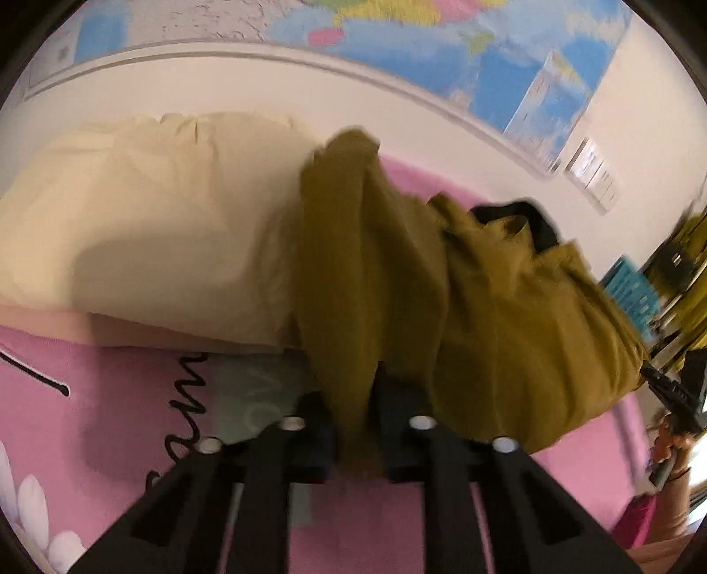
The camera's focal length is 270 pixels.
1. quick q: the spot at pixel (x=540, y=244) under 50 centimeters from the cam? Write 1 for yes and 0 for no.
1
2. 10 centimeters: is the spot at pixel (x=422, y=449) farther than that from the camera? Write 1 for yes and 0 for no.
0
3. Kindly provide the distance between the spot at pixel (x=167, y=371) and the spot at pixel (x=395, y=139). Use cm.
34.8 centimeters
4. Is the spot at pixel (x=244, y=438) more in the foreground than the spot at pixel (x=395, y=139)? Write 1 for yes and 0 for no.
1
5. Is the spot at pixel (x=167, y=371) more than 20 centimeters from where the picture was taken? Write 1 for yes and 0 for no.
0
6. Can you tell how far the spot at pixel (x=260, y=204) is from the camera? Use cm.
12.5 centimeters
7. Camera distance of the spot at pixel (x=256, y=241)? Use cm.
11.4 centimeters
